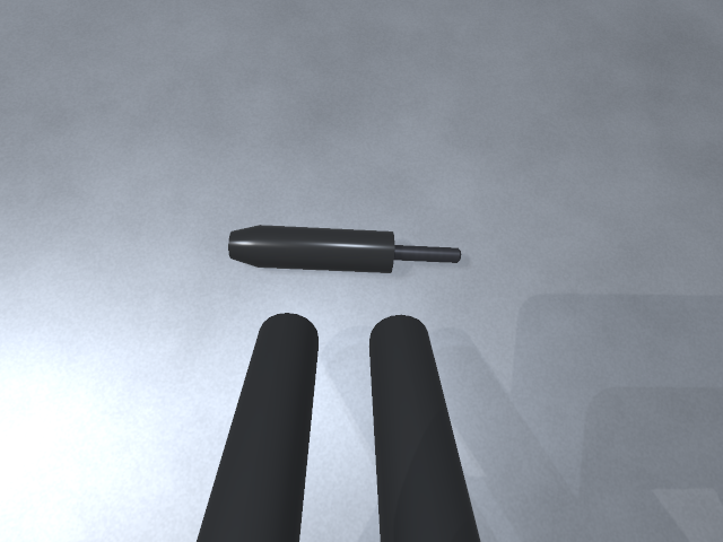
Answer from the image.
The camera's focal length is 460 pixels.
- lens-to-plug at pixel (328, 248) distance (mm): 113
- range to the surface at (394, 154) (mm): 137
- the surface at (80, 183) depth from viewpoint (mm): 127
- depth to the surface at (271, 268) (mm): 118
- nearer of the surface at (516, 387) and the surface at (313, 44): surface at (516, 387)
- shallower of the surface at (320, 427) and the surface at (487, 167): surface at (320, 427)
